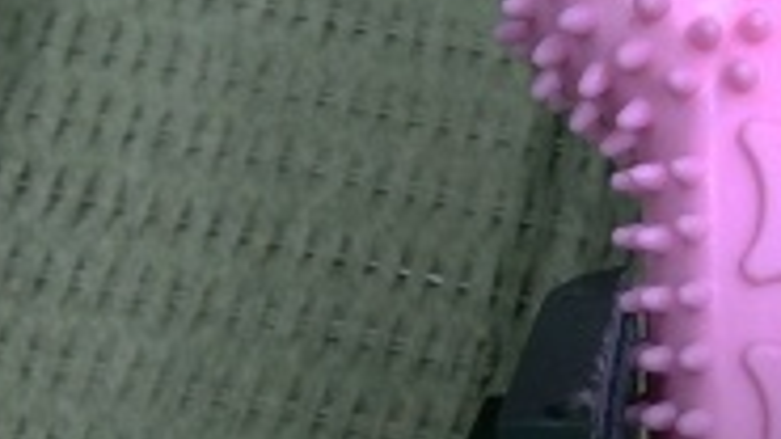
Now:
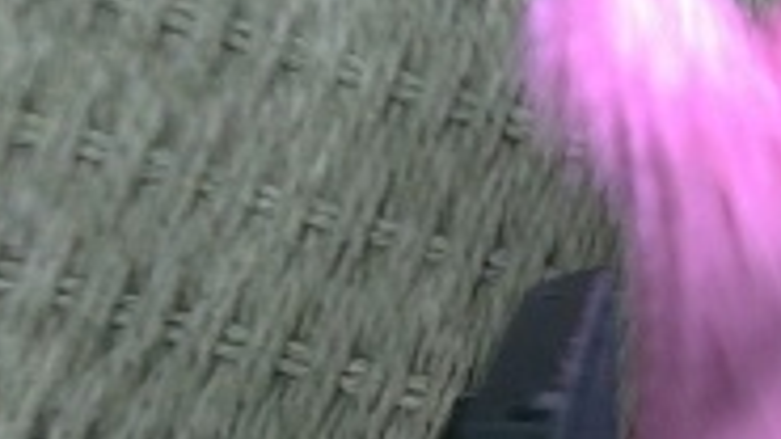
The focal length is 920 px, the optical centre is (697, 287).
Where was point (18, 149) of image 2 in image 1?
[61, 378]
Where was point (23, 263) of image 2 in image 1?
out of view
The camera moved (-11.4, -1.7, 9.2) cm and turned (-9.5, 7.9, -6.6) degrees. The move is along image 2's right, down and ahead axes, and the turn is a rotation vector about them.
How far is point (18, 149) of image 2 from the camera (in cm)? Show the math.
Same point in image 1: (61, 378)
Lens distortion: small
Corrected for the turn = (61, 378) rotated by (9.5, -7.9, 6.6) degrees = (-149, 136)
Parallax in x = -149 - 18 = -167 px
Pixels from centre = -149 - 697 = -846 px
Depth = (focal length * move right - pixels from centre * move ahead) / parallax = (920 * (-11.4) - (-846) * 9.2) / (-167) = (-10488 - (-7783.2)) / (-167) = -2704.8 / (-167) = 16.2 cm
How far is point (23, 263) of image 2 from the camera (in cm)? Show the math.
Same point in image 1: out of view, so can't triangulate
Estimated depth ~ 15.6 cm
